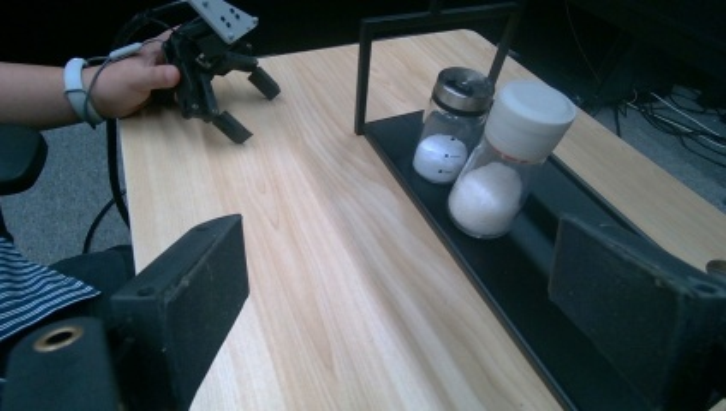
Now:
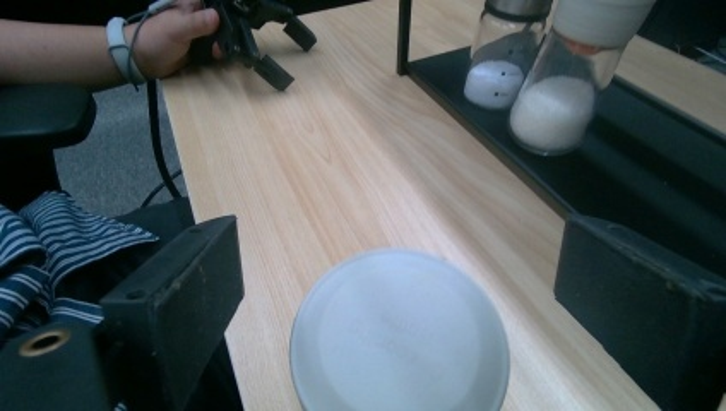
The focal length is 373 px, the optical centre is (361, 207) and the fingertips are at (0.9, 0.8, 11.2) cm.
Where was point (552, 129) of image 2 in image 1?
[482, 218]
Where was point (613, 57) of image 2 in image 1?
[535, 166]
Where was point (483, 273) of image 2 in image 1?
[406, 357]
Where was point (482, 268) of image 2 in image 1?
[405, 352]
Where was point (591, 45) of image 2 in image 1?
[514, 158]
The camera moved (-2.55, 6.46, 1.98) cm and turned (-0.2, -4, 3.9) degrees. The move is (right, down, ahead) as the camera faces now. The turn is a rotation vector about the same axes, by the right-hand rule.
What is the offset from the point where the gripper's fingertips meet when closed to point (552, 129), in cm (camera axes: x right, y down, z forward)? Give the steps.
Same point in image 1: (482, 218)
Lens distortion: small
With the camera's turn undone = (482, 218) rotated by (0.2, 4, -3.9) degrees = (512, 208)
Parallax in y = 208 - 129 = 79 px
Pixels from centre = 208 - 207 = 1 px
Depth = (focal length * move down - pixels from centre * move ahead) / parallax = (373 * 6.46 - 1 * 1.98) / 79 = (2409.58 - 1.98) / 79 = 2407.6 / 79 = 30.5 cm
Right of the camera = (x - centre x) * depth / focal length = (552 - 361) * 30.5 / 373 = 15.6 cm
Down from the camera = (y - centre y) * depth / focal length = (129 - 207) * 30.5 / 373 = -6.4 cm
From the fingertips = (right, down, depth) - fingertips = (15.6, -6.4, 30.5) - (0.9, 0.8, 11.2) = (14.7, -7.2, 19.3) cm
Between the fingers? no
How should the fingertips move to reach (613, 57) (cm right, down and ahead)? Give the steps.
Same point in image 1: (535, 166)
Lens distortion: small
With the camera's turn undone = (535, 166) rotated by (0.2, 4, -3.9) degrees = (564, 150)
Parallax in y = 150 - 57 = 93 px
Pixels from centre = 150 - 207 = -57 px
Depth = (focal length * move down - pixels from centre * move ahead) / parallax = (373 * 6.46 - (-57) * 1.98) / 93 = (2409.58 - (-112.86)) / 93 = 2522.44 / 93 = 27.1 cm
Right of the camera ~ 18.5 cm
Down from the camera ~ -11.0 cm
From the fingertips = (right, down, depth) - fingertips = (18.5, -11.0, 27.1) - (0.9, 0.8, 11.2) = (17.6, -11.8, 15.9) cm
Between the fingers? no
